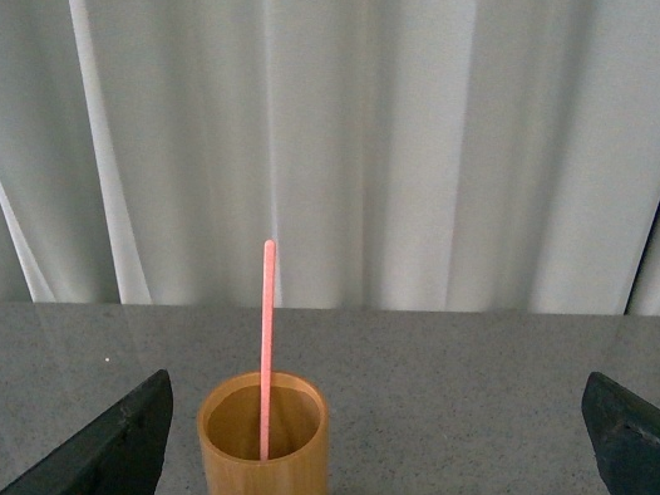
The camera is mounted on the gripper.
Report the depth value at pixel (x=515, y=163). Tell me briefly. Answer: I'd estimate 55.3 centimetres.
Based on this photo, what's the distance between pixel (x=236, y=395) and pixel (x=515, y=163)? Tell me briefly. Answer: That's roughly 39.5 centimetres.
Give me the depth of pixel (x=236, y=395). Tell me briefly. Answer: It's roughly 33.3 centimetres from the lens.
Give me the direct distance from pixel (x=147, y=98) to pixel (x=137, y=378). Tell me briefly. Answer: Roughly 29.6 centimetres in a straight line.
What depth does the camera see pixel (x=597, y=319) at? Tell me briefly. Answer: 62.2 centimetres, roughly.
